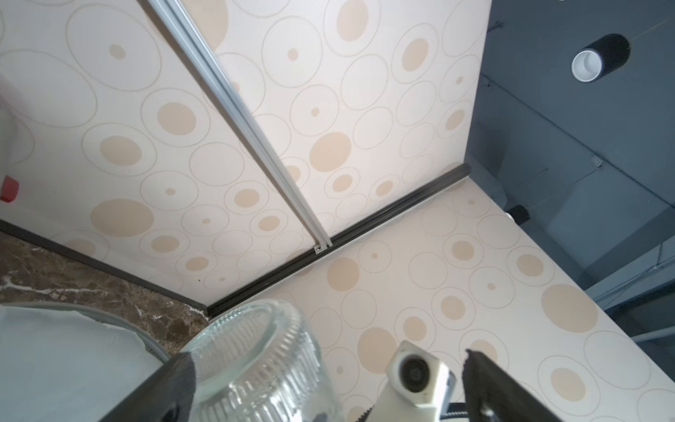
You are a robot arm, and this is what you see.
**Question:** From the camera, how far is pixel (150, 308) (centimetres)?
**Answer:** About 62.1 centimetres.

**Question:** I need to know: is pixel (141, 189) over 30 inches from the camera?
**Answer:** No

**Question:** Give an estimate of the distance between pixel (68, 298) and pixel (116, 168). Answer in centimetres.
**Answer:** Just about 23.3 centimetres.

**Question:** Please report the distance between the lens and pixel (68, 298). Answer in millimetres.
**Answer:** It's roughly 459 millimetres from the lens.

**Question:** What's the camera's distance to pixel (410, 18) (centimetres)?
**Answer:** Depth: 50.4 centimetres.

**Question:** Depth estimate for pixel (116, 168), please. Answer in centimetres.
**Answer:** Roughly 47.3 centimetres from the viewpoint.

